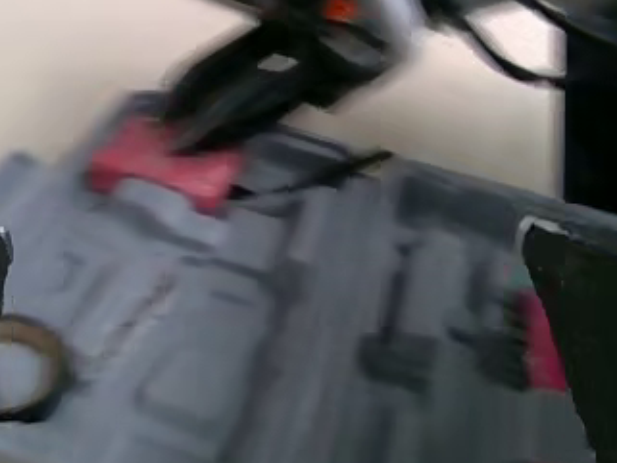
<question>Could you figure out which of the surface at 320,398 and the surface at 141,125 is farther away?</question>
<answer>The surface at 141,125 is the farther one.</answer>
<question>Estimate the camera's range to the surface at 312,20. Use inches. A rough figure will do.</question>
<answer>Approximately 13 inches.</answer>
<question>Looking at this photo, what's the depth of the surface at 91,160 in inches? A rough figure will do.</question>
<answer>The camera is 12 inches from the surface at 91,160.</answer>
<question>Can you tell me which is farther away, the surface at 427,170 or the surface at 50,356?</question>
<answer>The surface at 427,170 is deeper.</answer>
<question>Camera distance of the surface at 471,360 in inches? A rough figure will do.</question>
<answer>Roughly 10 inches.</answer>
